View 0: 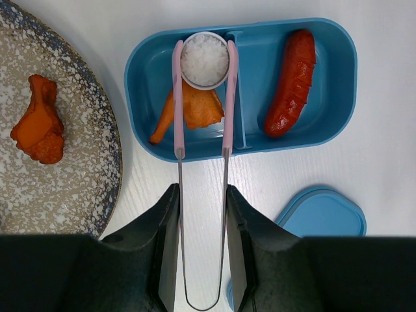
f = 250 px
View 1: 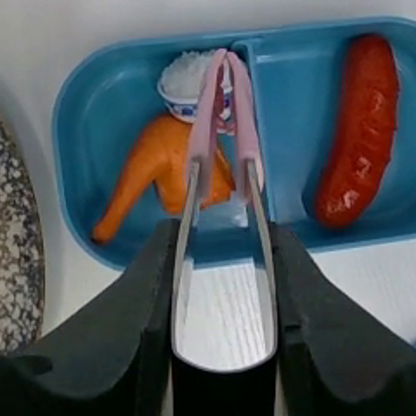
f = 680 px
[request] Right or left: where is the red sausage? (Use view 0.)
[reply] right
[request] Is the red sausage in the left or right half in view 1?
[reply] right
